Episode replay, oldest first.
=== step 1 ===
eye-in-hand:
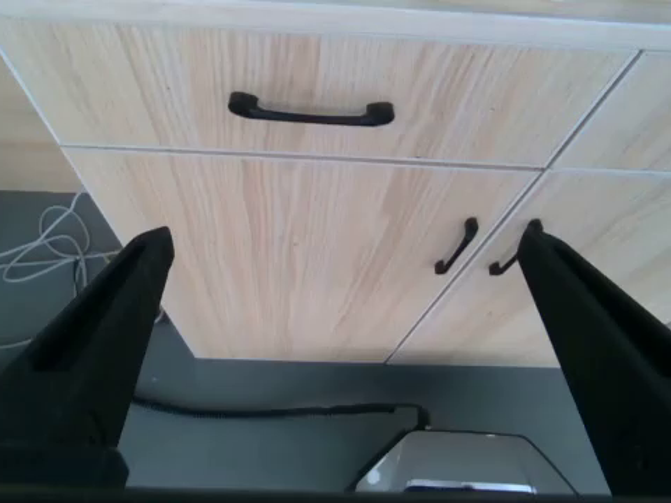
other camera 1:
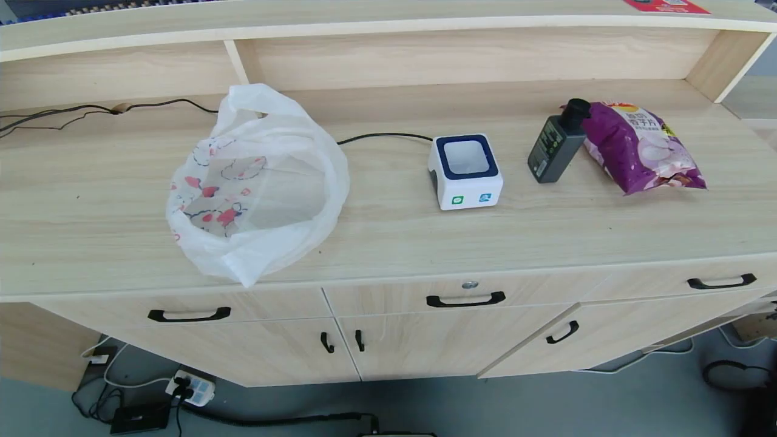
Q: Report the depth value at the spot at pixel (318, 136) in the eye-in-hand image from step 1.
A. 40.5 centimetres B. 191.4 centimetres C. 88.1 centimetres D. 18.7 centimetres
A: A.
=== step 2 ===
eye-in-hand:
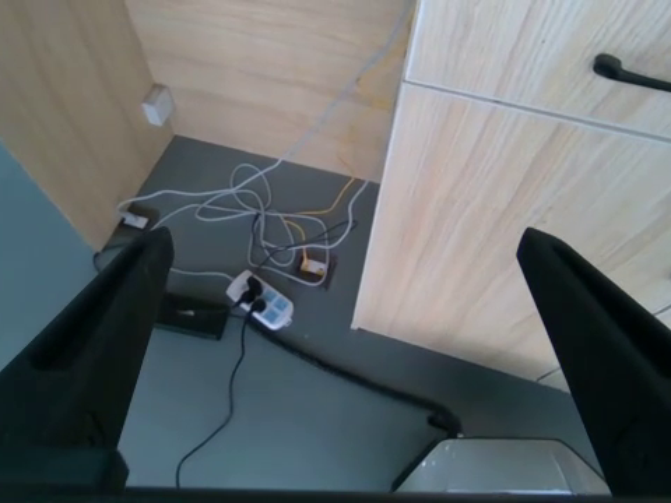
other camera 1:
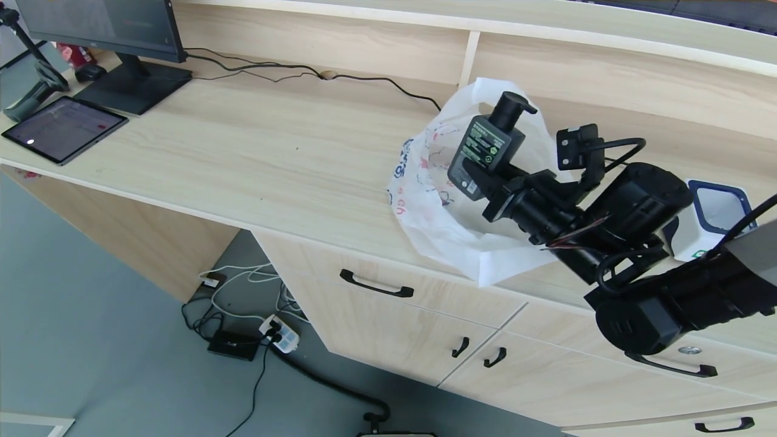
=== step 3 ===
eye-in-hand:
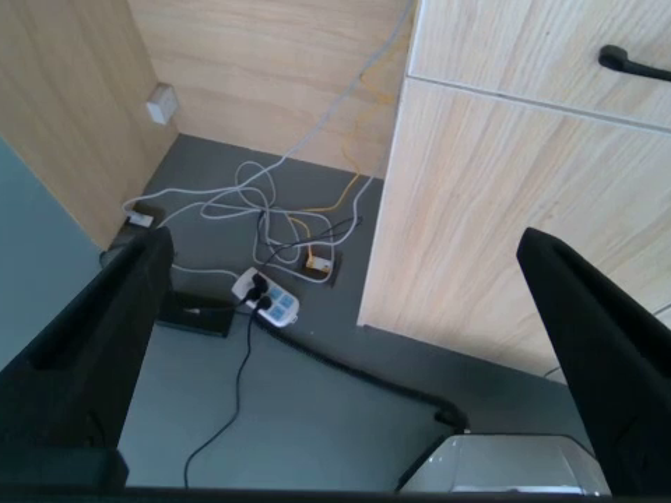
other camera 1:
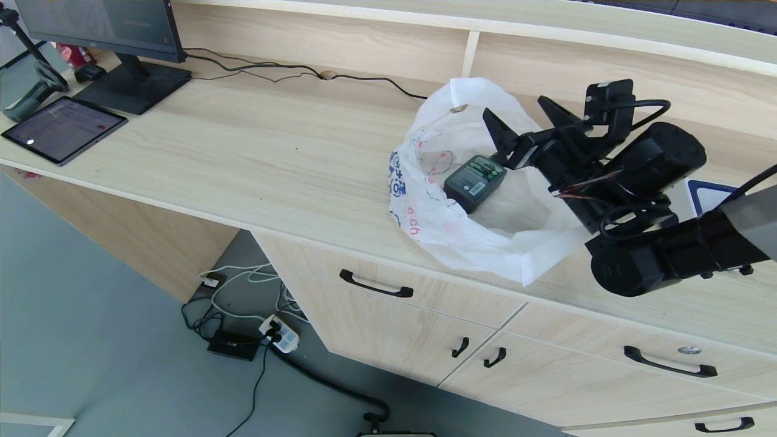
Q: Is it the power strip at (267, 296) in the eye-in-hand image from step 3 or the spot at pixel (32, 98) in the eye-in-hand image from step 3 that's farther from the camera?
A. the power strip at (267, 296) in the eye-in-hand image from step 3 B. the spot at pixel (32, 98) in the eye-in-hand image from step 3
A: A.
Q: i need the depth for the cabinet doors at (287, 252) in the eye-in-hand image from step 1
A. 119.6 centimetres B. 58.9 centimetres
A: B.
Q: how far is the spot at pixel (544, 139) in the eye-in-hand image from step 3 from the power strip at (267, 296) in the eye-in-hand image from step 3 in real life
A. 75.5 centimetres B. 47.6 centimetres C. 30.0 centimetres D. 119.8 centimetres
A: A.
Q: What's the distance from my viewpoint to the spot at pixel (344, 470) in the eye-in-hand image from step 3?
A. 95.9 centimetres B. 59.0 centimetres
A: A.
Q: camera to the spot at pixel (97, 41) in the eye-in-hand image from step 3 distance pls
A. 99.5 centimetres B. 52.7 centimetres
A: A.
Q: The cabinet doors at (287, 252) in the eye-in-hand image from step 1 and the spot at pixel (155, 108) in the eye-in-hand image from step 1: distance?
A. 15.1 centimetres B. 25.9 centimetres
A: B.
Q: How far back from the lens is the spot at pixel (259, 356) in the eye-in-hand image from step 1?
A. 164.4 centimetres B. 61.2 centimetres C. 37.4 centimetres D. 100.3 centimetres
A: D.
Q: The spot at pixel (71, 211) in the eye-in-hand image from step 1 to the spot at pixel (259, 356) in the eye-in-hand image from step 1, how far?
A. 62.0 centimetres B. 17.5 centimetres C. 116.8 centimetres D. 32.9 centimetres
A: A.
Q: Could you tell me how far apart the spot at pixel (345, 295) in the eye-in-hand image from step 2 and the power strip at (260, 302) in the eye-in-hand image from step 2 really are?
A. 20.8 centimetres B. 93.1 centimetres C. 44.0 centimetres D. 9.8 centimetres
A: A.
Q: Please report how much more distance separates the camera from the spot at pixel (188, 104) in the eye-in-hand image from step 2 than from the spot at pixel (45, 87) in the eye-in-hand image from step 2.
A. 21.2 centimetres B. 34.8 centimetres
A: B.
